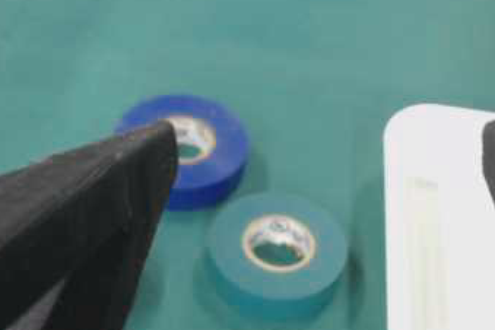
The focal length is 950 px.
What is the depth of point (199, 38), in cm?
60.5
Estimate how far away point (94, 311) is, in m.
0.12
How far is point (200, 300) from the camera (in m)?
0.46
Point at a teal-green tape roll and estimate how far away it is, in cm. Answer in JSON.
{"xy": [276, 247], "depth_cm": 48.7}
